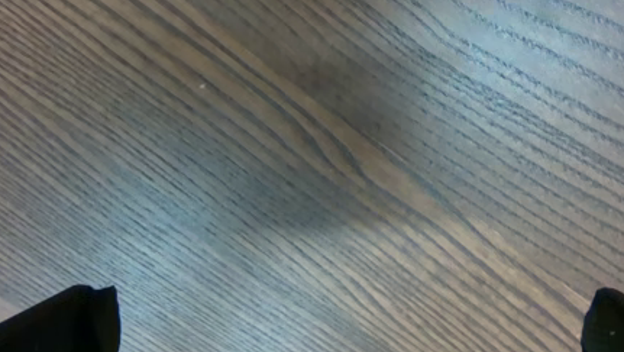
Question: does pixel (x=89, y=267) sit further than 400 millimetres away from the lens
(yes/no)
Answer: No

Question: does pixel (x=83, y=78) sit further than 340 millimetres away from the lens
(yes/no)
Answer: No

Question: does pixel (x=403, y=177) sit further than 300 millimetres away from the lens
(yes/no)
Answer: No

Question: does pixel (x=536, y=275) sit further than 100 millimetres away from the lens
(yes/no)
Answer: Yes

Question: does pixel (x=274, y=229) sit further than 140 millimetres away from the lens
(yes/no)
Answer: Yes

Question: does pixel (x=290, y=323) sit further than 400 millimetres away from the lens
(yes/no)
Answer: No

